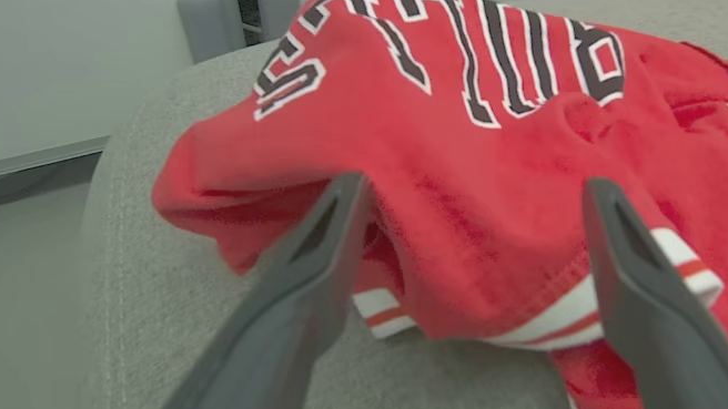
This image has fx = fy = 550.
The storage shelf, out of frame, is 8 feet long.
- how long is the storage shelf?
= 8 feet
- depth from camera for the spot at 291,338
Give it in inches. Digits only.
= 3
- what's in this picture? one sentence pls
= A robot gripper's two fingers are over a rumpled red garment with block lettering, lying on grey upholstery-like fabric.
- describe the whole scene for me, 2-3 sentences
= A red garment with black, white-outlined lettering and white-and-red striped trim lies crumpled on a grey textured fabric surface. Two dark grey gripper fingers reach in from the bottom, one on each side. A plain pale panel and some grey parts show at the upper left.
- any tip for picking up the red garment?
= Pinch a raised fold of the cloth and lift slowly so it doesn't snag or drag.
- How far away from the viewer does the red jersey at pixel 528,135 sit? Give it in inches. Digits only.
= 6
